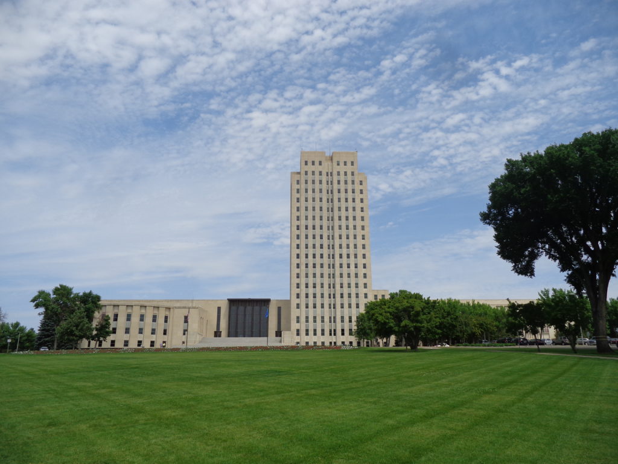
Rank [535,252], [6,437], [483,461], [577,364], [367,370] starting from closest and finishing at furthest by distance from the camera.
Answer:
[483,461] → [6,437] → [367,370] → [577,364] → [535,252]

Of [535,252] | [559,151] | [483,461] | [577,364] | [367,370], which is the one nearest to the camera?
[483,461]

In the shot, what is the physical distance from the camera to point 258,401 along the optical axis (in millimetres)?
15008

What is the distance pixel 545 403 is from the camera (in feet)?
48.3

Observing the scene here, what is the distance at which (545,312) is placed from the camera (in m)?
54.5

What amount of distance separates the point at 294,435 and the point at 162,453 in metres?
3.15

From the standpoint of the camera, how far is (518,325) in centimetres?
6256

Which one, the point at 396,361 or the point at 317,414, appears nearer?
the point at 317,414

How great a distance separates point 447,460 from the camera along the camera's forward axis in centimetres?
865

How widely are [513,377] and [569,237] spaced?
35.7 m

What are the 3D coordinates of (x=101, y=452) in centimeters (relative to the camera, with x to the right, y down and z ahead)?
(-468, 496, 927)

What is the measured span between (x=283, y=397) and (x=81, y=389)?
9.77 meters

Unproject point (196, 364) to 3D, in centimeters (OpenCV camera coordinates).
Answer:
(-906, 1061, 3309)

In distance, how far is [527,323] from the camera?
59062mm

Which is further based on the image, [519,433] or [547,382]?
[547,382]

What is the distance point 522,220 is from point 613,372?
28.3 metres

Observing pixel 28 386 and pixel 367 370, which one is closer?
pixel 28 386

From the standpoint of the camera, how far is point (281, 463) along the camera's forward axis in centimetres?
848

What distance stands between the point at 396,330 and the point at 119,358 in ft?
120

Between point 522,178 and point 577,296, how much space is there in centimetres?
2377

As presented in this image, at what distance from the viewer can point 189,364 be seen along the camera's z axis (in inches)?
1273

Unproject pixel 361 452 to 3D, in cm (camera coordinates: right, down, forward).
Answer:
(115, 485, 904)

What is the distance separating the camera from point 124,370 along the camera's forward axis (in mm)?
28031
